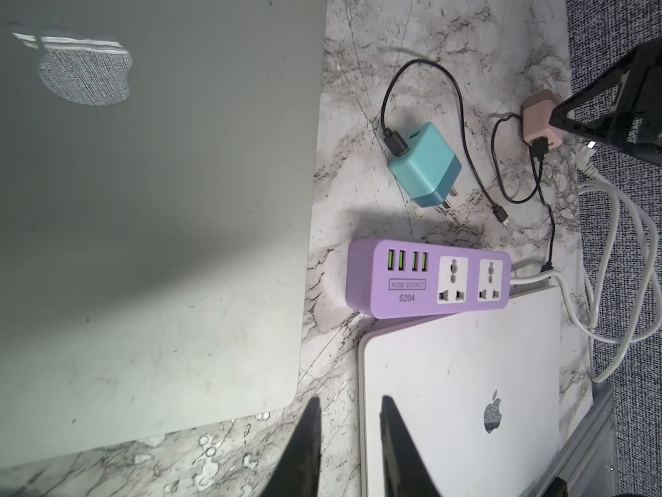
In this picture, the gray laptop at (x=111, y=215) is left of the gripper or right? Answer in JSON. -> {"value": "left"}
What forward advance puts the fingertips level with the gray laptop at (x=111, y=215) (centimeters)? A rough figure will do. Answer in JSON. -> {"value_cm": 5}
